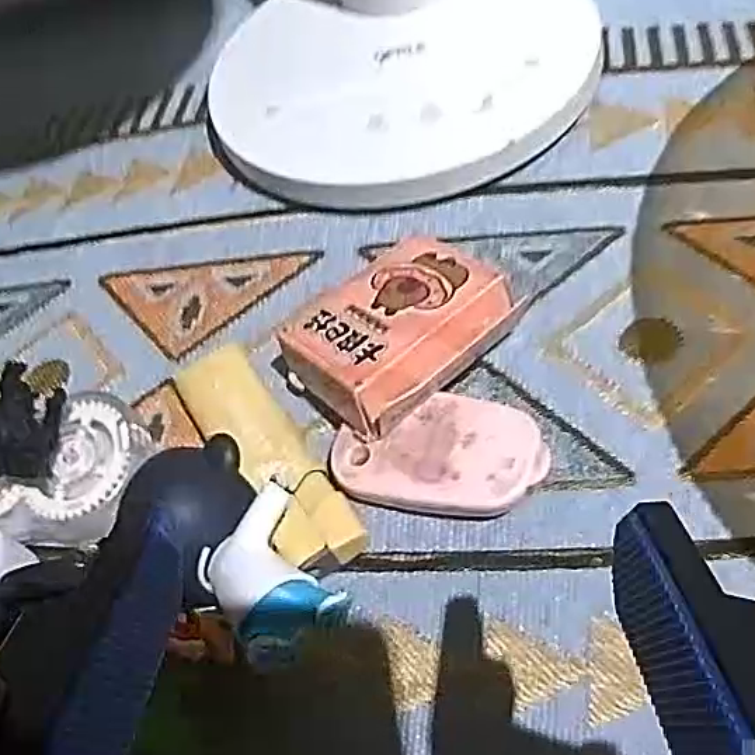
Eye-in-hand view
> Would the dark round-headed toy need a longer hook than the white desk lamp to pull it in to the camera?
No.
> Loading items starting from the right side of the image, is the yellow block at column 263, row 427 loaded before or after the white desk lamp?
After.
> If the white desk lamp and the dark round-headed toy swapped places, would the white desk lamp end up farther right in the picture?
No.
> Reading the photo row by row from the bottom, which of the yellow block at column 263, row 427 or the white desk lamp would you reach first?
The yellow block.
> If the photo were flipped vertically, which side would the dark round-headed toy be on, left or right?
Left.
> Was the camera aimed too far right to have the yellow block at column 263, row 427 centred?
Yes.
